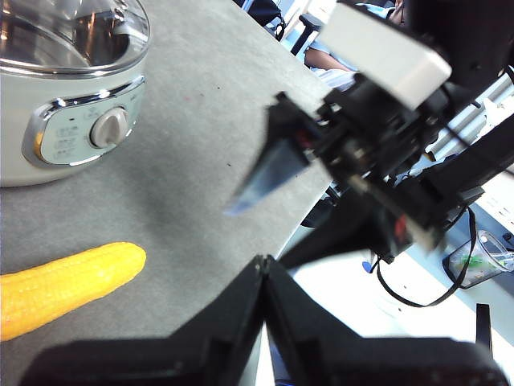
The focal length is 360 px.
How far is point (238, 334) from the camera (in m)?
0.08
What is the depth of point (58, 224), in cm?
32.4
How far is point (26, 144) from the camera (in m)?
0.27
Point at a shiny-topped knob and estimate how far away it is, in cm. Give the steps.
Pixel: (109, 130)
Edge pixels: (94, 145), (126, 113)
Apparent size = sqrt((126 - 94)**2 + (145 - 113)**2) = 45 px
Real size ~ 3.8 cm
Distance from the camera = focal length * real size / apparent size = 360 * 3.8 / 45 = 30.4 cm
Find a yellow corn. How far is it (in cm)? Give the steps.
Pixel: (40, 293)
Edge pixels: (61, 258), (76, 308)
Apparent size = sqrt((76 - 61)**2 + (308 - 258)**2) = 52 px
Real size ~ 3.9 cm
Distance from the camera = focal length * real size / apparent size = 360 * 3.9 / 52 = 27.0 cm
